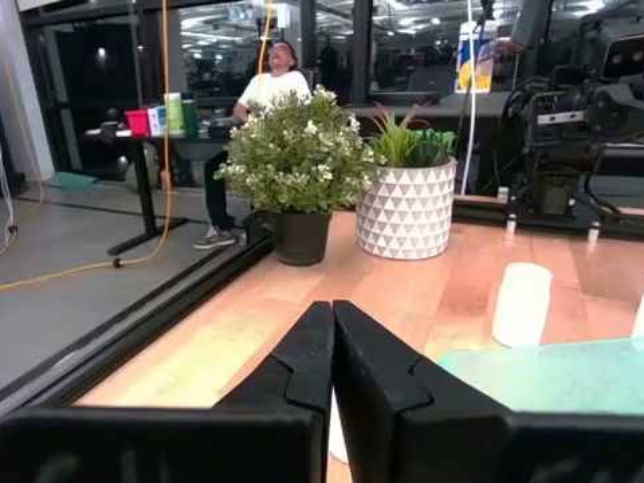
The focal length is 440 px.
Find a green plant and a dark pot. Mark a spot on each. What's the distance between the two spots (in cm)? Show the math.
Green plant: at (404, 201), depth ≈ 54.3 cm
Dark pot: at (301, 239), depth ≈ 54.8 cm
Difference in the image plane ≈ 13.7 cm
Depth difference = 54.8 − 54.3 = 0.5 cm
Total distance = √(difference in the image plane² + depth difference²) = √(13.7² + 0.5²) = 13.7 cm
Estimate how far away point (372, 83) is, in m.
1.103
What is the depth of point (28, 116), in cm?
419.5
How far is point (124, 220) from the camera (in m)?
3.485
